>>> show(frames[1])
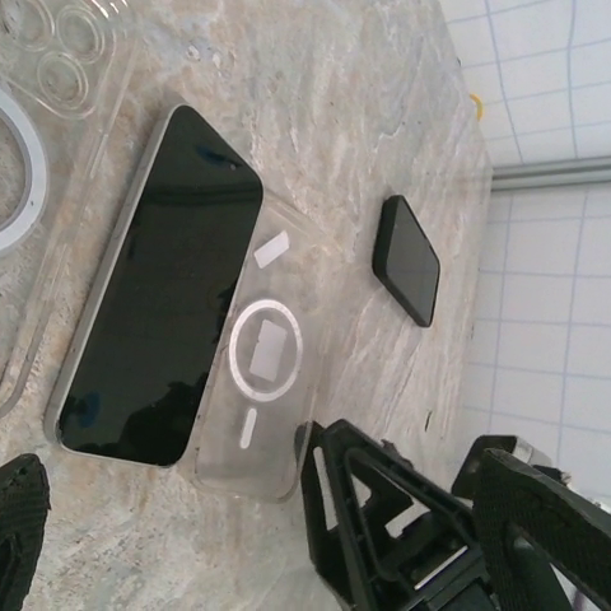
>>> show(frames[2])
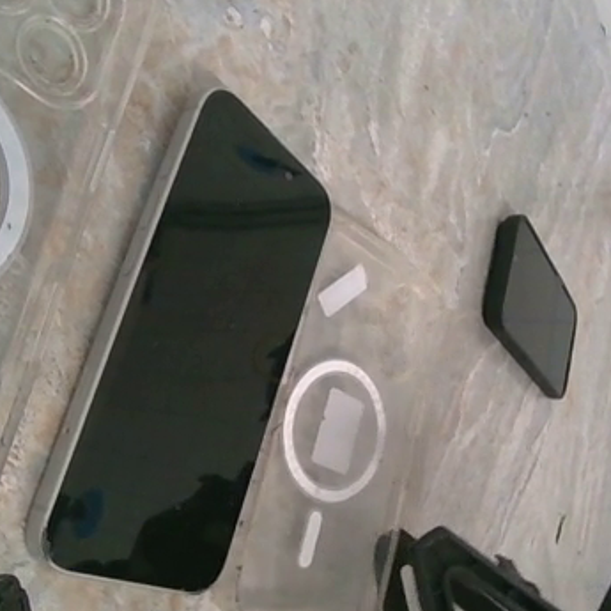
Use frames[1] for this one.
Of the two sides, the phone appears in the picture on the left.
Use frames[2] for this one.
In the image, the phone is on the left.
